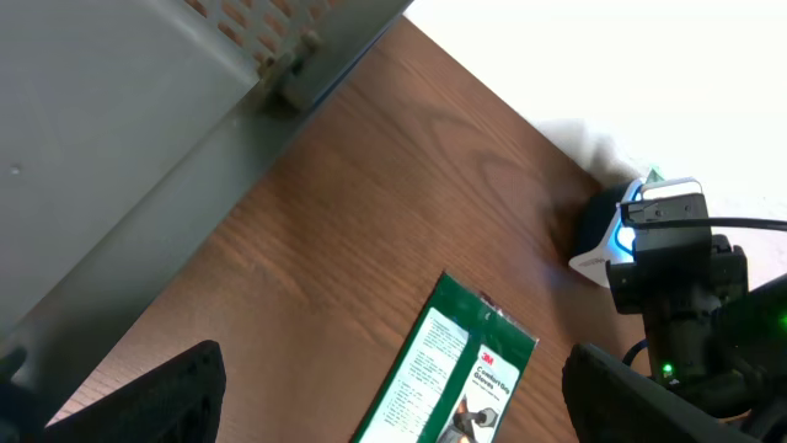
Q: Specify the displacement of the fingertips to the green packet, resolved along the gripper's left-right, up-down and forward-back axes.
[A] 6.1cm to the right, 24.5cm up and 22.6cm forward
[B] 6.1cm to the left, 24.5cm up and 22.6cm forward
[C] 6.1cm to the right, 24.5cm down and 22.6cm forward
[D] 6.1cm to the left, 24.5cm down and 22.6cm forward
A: C
